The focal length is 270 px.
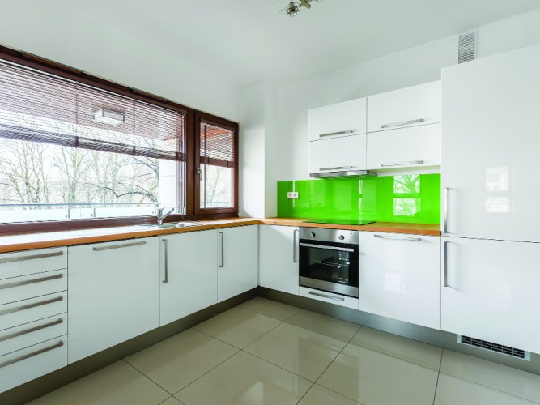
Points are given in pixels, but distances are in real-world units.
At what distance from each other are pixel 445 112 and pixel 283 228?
1.70 metres

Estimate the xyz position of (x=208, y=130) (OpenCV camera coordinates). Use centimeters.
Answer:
(-74, -86, 327)

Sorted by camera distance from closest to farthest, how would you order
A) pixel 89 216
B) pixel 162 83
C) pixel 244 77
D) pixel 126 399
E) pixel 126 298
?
pixel 126 399, pixel 126 298, pixel 89 216, pixel 162 83, pixel 244 77

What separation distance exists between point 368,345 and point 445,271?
2.66 feet

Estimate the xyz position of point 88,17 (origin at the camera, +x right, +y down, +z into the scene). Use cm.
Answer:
(-145, -147, 214)

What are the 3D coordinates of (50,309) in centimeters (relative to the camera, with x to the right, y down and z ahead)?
(-127, 62, 155)

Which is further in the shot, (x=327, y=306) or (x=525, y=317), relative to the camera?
(x=327, y=306)

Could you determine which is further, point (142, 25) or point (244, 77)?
point (244, 77)

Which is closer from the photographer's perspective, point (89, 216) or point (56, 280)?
point (56, 280)

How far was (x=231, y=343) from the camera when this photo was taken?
2.18 m

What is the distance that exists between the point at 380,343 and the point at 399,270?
0.60 metres

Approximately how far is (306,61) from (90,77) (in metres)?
2.06

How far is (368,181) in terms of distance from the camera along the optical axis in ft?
9.71

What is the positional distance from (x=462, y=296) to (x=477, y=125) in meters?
1.19

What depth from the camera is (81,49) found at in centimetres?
211

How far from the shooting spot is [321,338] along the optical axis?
7.52 ft

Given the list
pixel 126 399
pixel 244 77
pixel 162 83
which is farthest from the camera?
pixel 244 77

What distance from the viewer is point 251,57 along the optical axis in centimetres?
284

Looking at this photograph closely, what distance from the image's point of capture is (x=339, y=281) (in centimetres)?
255

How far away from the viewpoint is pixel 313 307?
111 inches

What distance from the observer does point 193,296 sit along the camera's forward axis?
7.81 ft

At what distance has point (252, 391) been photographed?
164 cm

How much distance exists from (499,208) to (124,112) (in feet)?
10.0
